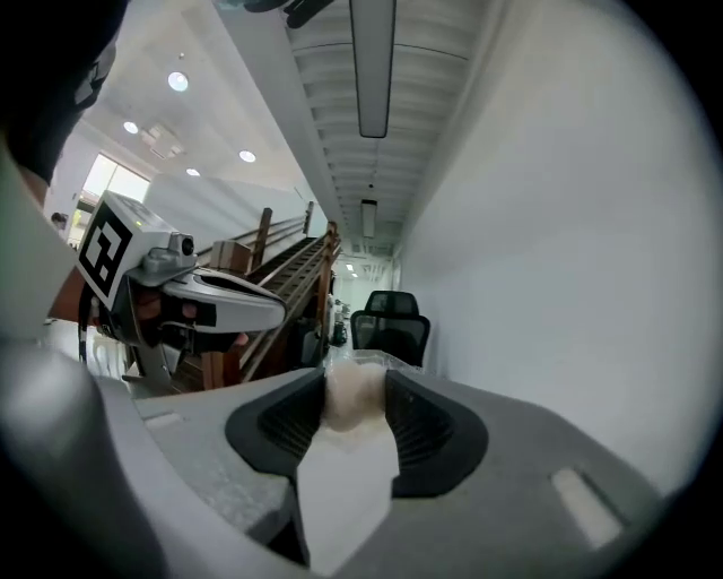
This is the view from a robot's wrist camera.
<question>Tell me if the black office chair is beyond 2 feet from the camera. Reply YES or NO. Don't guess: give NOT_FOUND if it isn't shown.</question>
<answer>YES.</answer>
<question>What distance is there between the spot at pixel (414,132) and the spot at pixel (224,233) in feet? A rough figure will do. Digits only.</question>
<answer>9</answer>
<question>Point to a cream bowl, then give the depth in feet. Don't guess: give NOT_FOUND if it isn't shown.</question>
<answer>NOT_FOUND</answer>
